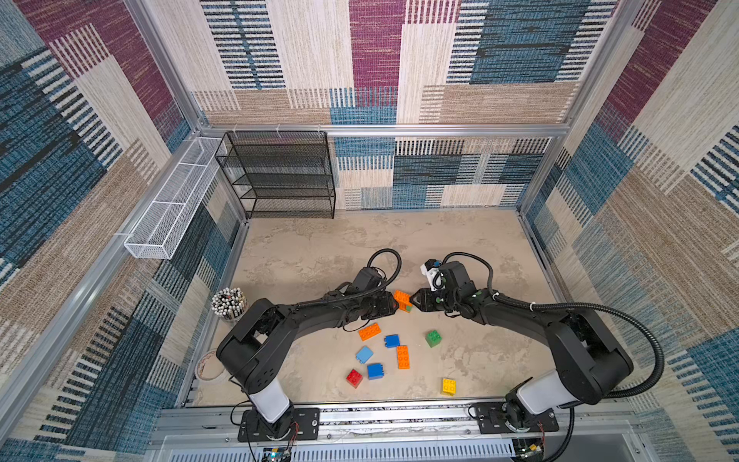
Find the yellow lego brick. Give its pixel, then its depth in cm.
(449, 387), 77.2 cm
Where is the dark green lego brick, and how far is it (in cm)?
(433, 338), 85.8 cm
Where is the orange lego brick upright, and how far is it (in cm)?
(403, 359), 84.9 cm
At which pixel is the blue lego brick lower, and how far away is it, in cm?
(375, 370), 82.1 cm
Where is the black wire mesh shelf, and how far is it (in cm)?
(274, 174), 112.0 cm
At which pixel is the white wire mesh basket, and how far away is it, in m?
(163, 225), 0.732 m
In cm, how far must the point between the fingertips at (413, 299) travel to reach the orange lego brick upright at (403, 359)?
17.9
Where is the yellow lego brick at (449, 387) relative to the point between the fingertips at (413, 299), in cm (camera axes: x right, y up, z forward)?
7.5, -20.5, -14.0
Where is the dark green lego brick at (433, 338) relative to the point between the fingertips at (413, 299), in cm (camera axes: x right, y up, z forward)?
5.1, -10.3, -5.3
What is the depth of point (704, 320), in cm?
58.9
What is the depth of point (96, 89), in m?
0.61
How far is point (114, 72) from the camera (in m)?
0.65
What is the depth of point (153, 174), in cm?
77.1
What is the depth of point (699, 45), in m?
0.58
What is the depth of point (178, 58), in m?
0.81
